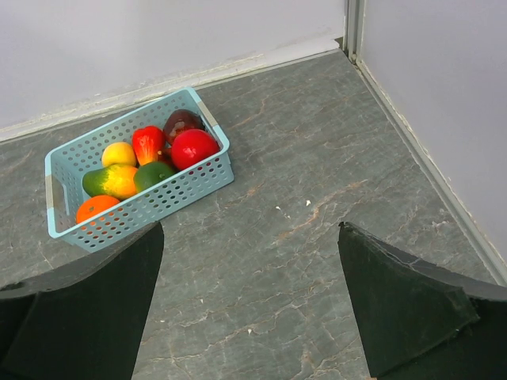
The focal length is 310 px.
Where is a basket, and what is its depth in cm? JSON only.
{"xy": [78, 157], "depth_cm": 58.5}
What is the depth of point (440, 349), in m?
0.069
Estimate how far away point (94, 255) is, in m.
0.101
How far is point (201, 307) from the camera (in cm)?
42.0
